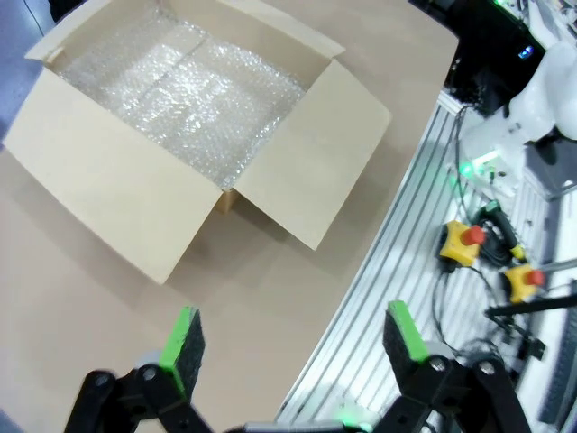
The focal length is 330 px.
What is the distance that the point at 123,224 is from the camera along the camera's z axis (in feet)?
1.120

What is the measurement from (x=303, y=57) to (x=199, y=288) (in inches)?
14.50

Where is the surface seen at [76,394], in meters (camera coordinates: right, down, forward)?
(-0.291, 0.238, 0.336)

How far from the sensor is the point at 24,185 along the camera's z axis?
389 millimetres

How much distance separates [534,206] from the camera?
800 mm

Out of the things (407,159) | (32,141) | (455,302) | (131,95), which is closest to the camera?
(32,141)

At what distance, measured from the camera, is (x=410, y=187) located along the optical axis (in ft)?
2.292

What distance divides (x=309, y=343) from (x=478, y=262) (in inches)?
19.98

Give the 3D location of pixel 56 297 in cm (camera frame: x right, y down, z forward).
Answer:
(-32.2, 10.5, 36.6)

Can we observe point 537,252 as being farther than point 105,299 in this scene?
Yes

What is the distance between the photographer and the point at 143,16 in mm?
470

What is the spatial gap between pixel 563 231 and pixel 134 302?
3.635 feet

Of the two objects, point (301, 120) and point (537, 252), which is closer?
point (301, 120)

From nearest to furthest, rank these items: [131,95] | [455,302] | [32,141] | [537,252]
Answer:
1. [32,141]
2. [131,95]
3. [455,302]
4. [537,252]

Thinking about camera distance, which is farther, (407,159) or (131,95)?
(407,159)

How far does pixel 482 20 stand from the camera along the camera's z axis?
4.172ft

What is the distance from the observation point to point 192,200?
1.137ft

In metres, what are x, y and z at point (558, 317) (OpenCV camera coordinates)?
(0.742, 0.265, 0.646)

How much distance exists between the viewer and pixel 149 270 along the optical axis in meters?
0.342

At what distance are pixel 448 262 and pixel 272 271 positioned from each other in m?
0.434

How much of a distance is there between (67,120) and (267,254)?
32.8cm

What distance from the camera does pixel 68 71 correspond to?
16.22 inches

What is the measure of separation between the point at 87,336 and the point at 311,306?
1.027ft
